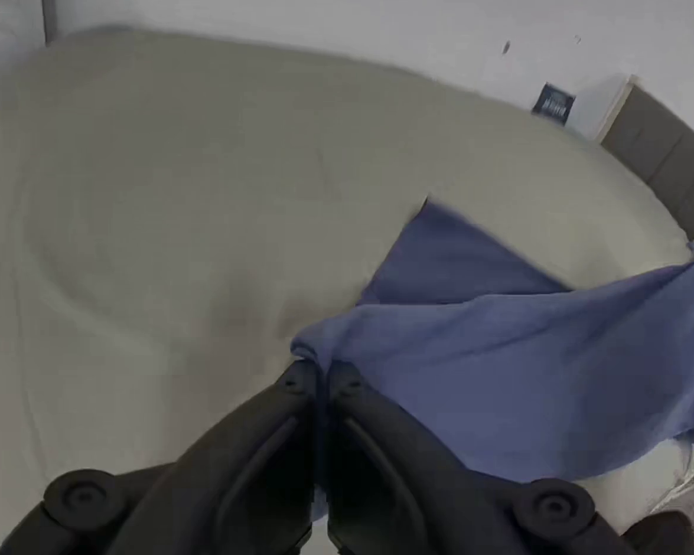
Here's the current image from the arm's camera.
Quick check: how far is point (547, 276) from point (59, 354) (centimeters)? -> 58 cm
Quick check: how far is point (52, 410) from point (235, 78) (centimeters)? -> 65 cm
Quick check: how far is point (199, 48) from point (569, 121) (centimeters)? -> 138 cm
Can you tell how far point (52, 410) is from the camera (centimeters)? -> 19 cm
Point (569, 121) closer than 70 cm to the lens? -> no
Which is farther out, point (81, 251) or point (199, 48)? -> point (199, 48)
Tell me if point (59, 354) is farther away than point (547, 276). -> no
